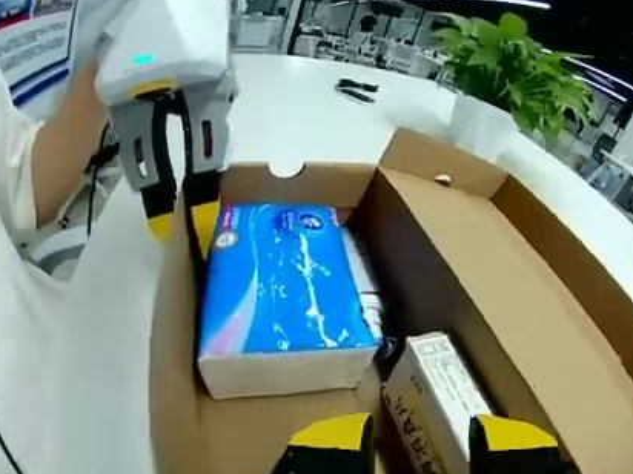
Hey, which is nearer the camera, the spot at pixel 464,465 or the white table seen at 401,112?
The closer one is the spot at pixel 464,465.
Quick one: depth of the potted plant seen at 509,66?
Maybe 18.9 inches.
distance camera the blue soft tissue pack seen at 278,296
It's about 7.2 inches away.
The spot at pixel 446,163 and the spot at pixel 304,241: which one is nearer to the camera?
The spot at pixel 304,241, I think.
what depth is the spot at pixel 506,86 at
I'd estimate 19.6 inches.
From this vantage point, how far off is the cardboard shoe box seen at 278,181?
It's about 9.9 inches away.
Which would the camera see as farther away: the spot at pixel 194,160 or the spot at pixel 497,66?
The spot at pixel 497,66 is the more distant one.
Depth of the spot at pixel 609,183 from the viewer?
Close to 116.5 inches.
